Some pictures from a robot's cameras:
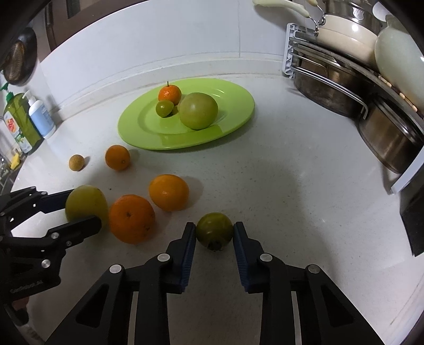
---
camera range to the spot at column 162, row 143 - 18.0 cm
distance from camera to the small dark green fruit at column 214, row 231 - 10.9 cm
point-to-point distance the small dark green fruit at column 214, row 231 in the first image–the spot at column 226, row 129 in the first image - 12.0 cm
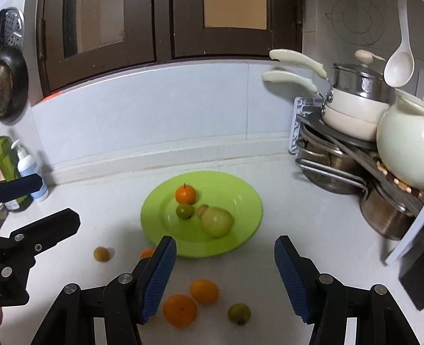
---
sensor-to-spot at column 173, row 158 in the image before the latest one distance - 18.7 cm
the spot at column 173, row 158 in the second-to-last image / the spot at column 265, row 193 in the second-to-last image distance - 11.1 cm
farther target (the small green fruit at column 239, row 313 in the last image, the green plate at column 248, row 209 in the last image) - The green plate
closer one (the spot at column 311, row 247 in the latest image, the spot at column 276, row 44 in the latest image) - The spot at column 311, row 247 in the latest image
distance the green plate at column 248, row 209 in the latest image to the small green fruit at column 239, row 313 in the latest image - 19.1 cm
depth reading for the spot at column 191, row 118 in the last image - 47.4 cm
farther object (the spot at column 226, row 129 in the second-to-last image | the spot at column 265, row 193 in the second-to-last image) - The spot at column 226, row 129 in the second-to-last image
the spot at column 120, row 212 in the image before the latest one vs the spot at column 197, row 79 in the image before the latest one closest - The spot at column 120, row 212 in the image before the latest one
